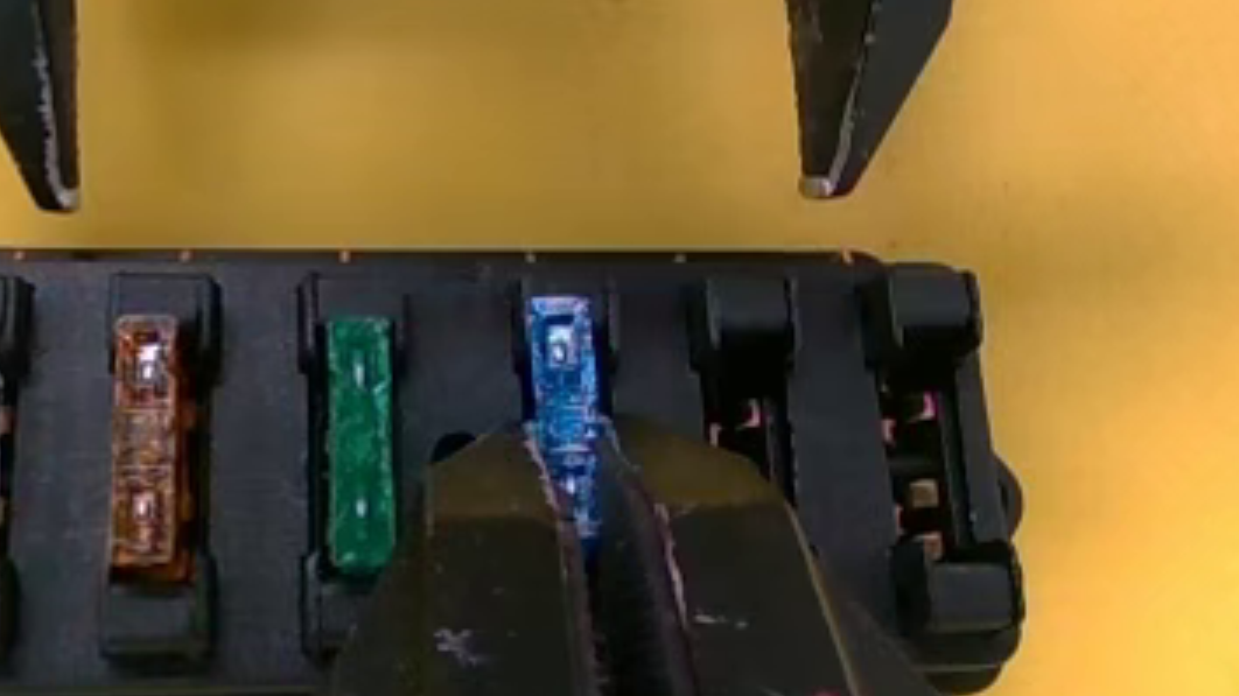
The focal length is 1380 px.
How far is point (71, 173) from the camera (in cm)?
12.9
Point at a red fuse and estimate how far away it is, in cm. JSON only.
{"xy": [148, 358], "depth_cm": 11.6}
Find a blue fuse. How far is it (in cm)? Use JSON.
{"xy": [561, 330], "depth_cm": 10.8}
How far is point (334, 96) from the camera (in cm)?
15.4
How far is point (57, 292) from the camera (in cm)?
12.3
